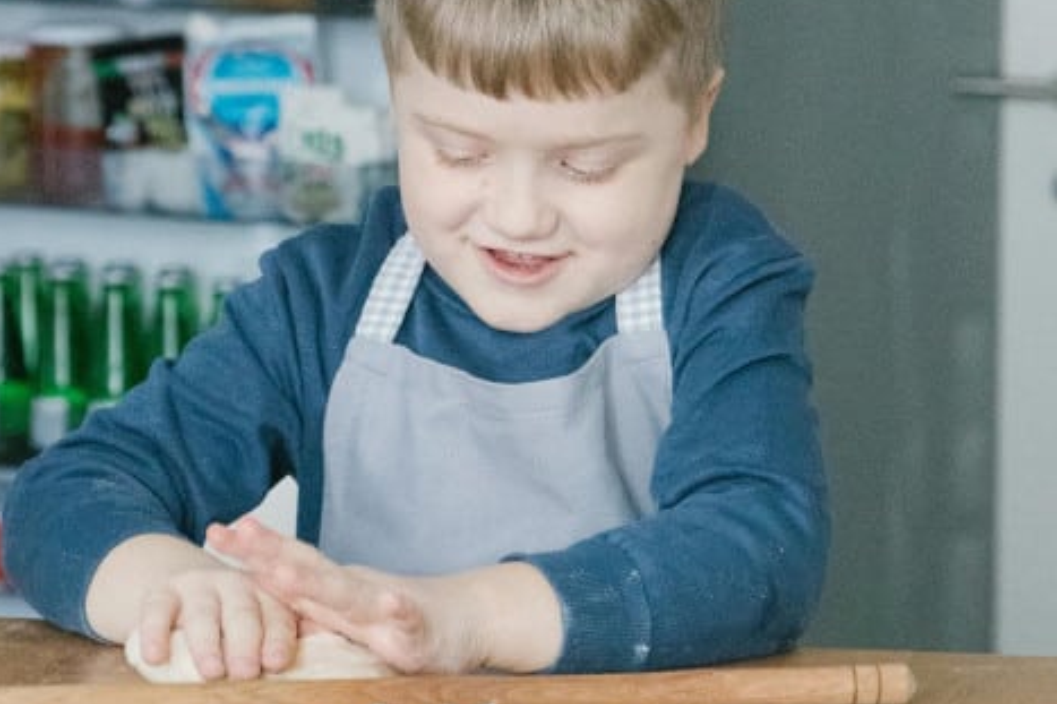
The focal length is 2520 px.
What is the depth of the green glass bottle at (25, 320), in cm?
330.1
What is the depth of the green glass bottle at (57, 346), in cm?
324.6
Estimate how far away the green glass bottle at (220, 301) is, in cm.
321.5
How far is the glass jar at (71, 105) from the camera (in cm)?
325.0
